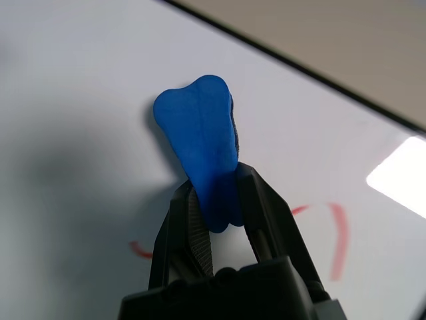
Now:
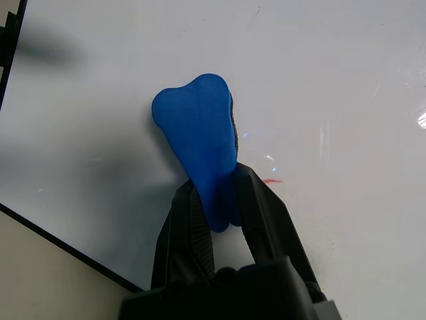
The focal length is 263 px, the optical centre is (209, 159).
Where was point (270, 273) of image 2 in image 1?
on the gripper
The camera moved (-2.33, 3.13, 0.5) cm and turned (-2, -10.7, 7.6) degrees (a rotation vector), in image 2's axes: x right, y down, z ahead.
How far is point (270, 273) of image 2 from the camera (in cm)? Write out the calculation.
Same point in image 1: it moves with the camera, so can't triangulate
Estimated depth: about 6.4 cm
